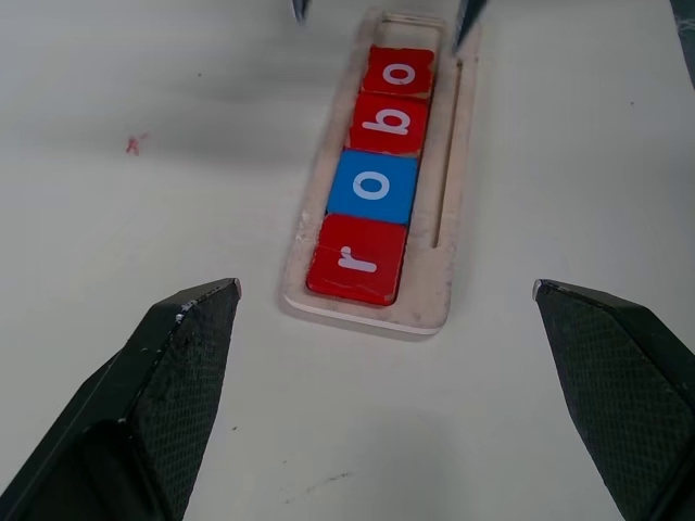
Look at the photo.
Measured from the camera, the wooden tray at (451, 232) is 6.3 inches away.
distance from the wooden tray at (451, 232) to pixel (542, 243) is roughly 1.4 inches
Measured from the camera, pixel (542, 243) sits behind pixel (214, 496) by 1.5 inches.
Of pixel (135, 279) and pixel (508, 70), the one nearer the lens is pixel (135, 279).
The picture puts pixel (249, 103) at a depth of 7.5 inches.
